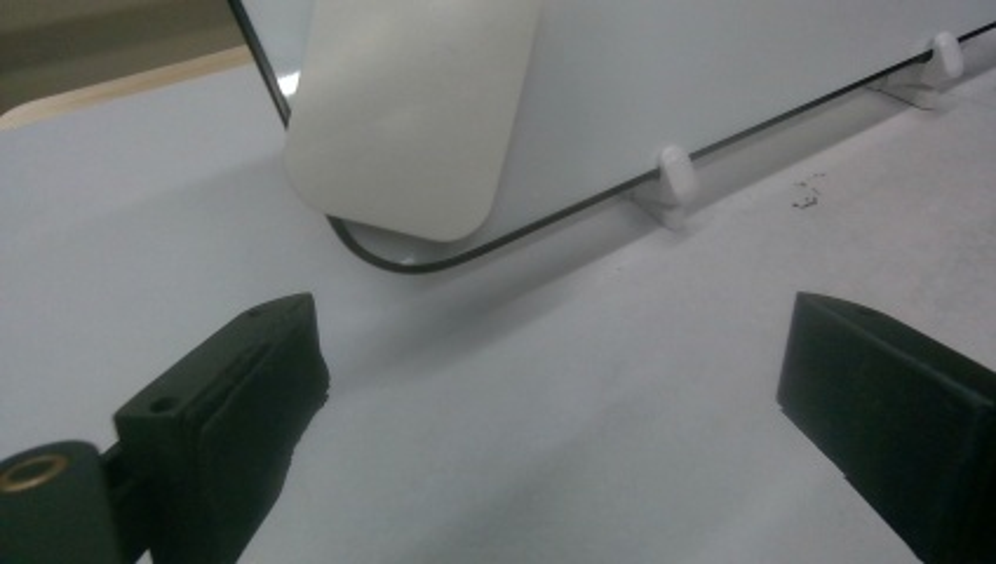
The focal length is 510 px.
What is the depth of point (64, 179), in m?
0.277
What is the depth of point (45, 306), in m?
0.216
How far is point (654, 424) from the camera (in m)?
0.164
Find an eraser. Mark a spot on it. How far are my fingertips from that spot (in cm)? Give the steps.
Where the fingertips would meet: pixel (541, 316), depth ≈ 11.4 cm
Eraser: pixel (409, 111), depth ≈ 14.9 cm
Ahead = object depth − fingertip depth = 14.9 − 11.4 = 3.5 cm
Right of the fingertips ≈ -3.5 cm
Down from the fingertips ≈ -5.7 cm
Total distance = √(ahead² + right² + down²) = √(3.5² + (-3.5)² + (-5.7)²) = 7.5 cm
